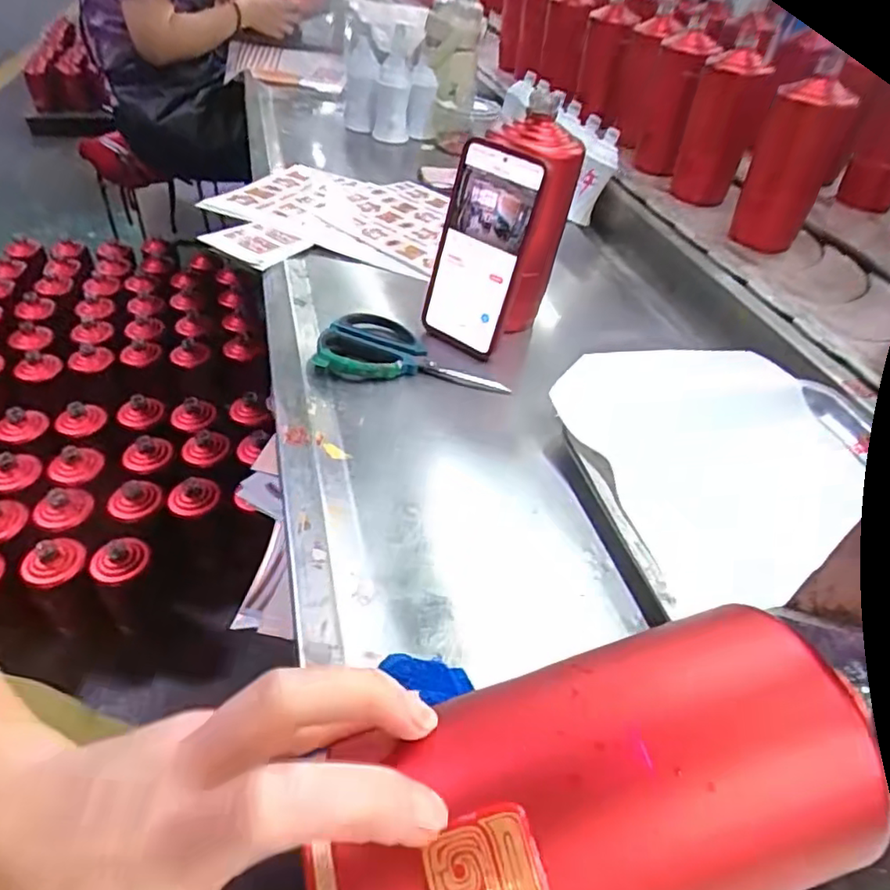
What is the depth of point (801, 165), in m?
0.713
